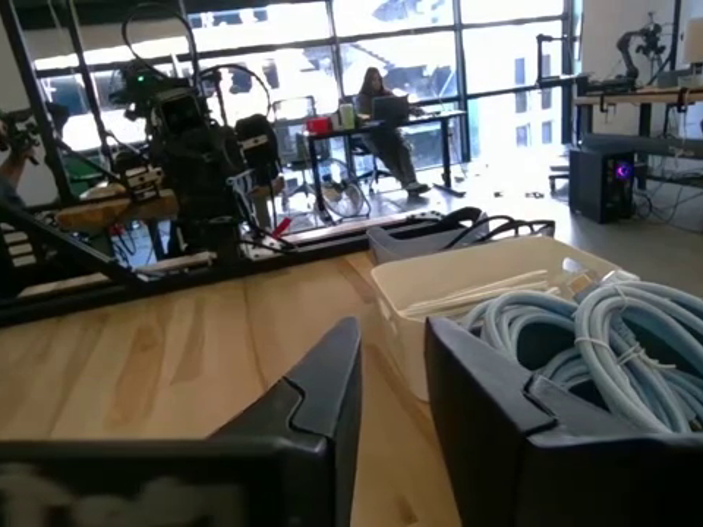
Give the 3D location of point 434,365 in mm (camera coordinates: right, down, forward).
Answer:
(18, 22, 105)

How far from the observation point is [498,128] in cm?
454.7

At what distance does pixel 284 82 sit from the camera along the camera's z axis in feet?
13.515

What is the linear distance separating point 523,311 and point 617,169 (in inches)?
138.36

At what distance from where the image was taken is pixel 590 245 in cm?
306.2

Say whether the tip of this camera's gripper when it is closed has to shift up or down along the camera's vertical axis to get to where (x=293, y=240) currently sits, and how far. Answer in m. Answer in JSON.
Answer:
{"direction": "up", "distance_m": 0.057}

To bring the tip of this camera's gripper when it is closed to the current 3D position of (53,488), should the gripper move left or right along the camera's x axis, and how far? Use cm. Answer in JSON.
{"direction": "left", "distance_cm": 3.4}

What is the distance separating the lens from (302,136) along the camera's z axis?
3706 mm

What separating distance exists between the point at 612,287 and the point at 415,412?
0.572 ft

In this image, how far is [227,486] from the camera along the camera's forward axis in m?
0.035

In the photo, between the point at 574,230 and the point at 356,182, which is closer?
the point at 574,230

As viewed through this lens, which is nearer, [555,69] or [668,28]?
[668,28]

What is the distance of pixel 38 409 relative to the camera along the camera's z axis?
1.496ft

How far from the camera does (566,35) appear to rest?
170.43 inches

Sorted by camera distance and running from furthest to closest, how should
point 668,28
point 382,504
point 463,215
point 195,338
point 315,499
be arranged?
point 668,28, point 463,215, point 195,338, point 382,504, point 315,499

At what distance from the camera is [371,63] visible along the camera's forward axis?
4.223m

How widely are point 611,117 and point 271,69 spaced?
9.079ft

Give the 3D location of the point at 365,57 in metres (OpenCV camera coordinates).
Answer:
(0.124, -1.828, 4.203)

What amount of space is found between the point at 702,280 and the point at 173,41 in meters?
4.088

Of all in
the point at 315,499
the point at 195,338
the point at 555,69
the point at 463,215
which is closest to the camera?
the point at 315,499

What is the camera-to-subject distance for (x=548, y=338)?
1.007 feet

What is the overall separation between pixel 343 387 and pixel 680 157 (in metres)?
3.732

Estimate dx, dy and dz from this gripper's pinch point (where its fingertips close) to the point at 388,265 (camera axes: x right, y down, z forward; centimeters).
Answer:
(2.5, -1.6, 36.4)

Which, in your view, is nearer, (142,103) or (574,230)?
(142,103)

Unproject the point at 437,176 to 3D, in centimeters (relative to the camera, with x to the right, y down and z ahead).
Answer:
(81.5, -83.1, 451.6)

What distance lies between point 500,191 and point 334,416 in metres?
4.217

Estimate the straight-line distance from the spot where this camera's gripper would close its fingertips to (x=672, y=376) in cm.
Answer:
27.0
